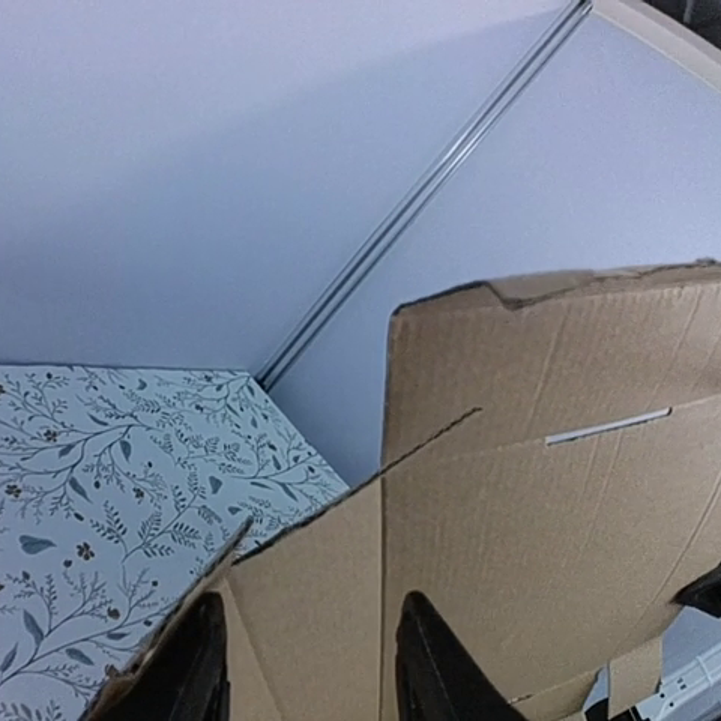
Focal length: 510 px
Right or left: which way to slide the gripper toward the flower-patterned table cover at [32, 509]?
Left.
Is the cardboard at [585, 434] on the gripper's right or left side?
Right.
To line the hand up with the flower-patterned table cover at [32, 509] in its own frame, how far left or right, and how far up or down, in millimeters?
Left 241 mm; down 194 mm.
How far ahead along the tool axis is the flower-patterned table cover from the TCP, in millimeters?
Approx. 226 mm.
